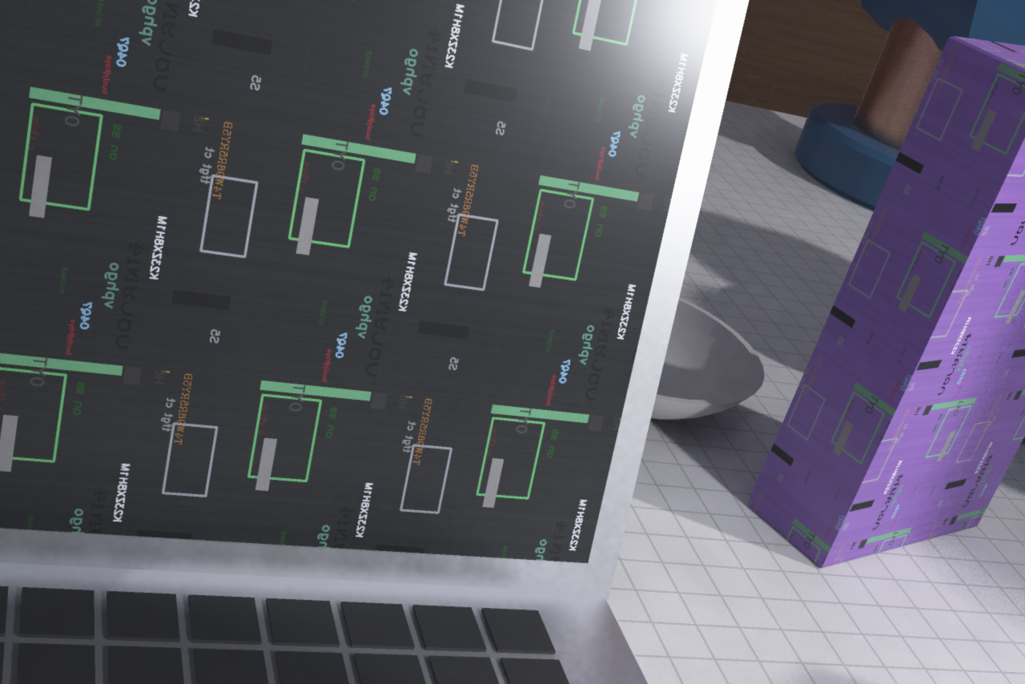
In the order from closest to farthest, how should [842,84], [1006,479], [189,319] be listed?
[189,319] → [1006,479] → [842,84]

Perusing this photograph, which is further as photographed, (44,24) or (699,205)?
(699,205)

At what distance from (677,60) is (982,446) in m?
0.206

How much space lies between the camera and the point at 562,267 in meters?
0.345

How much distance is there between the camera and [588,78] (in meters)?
0.334

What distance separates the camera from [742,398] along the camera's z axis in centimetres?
48.9

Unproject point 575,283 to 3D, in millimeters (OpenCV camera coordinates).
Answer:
(16, -15, 347)

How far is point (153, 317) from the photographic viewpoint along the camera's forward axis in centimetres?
31.4

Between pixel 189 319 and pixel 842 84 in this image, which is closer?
pixel 189 319

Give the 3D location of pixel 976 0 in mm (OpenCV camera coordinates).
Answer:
(264, -194, 767)

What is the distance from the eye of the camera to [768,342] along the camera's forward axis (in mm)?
602

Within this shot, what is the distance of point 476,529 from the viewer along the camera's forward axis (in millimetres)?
357

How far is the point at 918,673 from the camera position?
0.407m

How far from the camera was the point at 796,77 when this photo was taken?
43.72 inches

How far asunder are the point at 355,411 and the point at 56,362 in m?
0.072

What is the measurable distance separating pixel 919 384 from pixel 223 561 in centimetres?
21.8

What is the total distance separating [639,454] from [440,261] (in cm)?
8.1

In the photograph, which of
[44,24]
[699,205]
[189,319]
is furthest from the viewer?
[699,205]

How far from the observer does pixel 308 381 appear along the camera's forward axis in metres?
0.331

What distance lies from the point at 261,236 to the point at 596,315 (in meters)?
0.090

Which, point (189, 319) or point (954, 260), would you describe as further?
point (954, 260)

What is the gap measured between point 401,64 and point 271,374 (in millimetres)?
81

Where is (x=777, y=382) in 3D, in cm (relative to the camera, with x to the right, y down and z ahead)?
(11.2, 1.7, 56.7)
